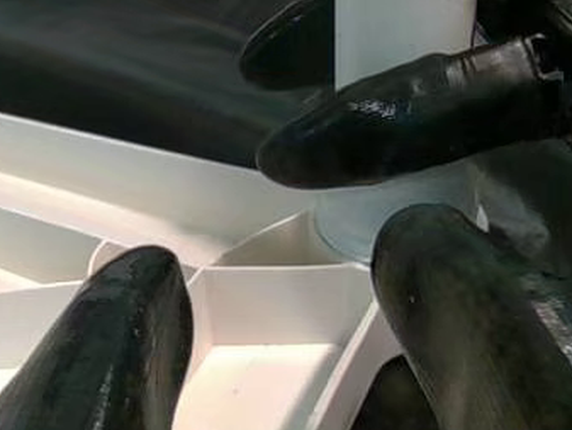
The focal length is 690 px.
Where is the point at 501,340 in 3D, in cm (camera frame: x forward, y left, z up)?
(7.1, -2.1, -1.2)

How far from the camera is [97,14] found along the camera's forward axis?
424 mm

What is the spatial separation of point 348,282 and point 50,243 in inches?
4.30

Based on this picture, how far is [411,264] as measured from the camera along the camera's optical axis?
0.305ft

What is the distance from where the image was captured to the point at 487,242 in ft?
0.286

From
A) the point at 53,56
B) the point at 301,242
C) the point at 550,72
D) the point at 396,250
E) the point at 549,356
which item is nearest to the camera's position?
the point at 549,356

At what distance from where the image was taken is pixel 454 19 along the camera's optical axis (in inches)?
6.95

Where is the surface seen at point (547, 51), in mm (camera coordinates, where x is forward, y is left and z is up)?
(167, -62, 39)

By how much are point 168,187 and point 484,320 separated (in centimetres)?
19.6

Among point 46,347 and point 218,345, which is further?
point 218,345

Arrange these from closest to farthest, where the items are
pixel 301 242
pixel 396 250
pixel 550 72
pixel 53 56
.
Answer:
pixel 396 250 → pixel 550 72 → pixel 301 242 → pixel 53 56

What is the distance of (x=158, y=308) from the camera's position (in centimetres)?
8.2

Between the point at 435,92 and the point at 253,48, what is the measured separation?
0.096 meters

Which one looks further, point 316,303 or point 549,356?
point 316,303

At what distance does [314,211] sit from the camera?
22.2 cm

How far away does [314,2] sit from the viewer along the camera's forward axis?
227 millimetres

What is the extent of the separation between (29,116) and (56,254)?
0.405ft

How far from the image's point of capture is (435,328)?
0.085m

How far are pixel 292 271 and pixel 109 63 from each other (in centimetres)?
21.9

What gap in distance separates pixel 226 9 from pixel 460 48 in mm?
260

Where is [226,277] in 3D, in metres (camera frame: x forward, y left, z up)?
(0.193, 0.017, -0.017)

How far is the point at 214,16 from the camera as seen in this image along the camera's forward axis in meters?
0.410
